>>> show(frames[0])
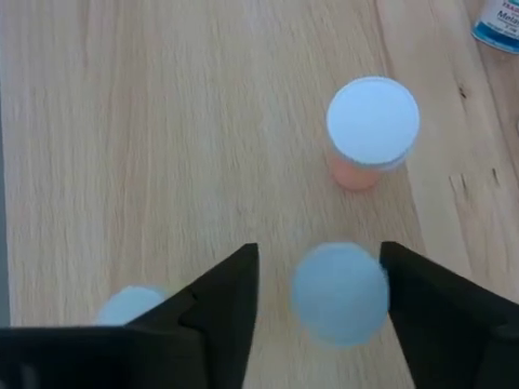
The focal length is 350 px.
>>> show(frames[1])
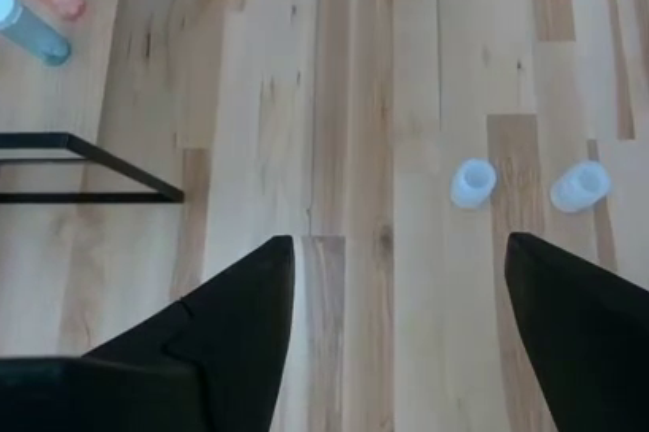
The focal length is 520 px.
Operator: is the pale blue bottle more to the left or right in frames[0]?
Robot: right
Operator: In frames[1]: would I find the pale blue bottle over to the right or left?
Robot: left
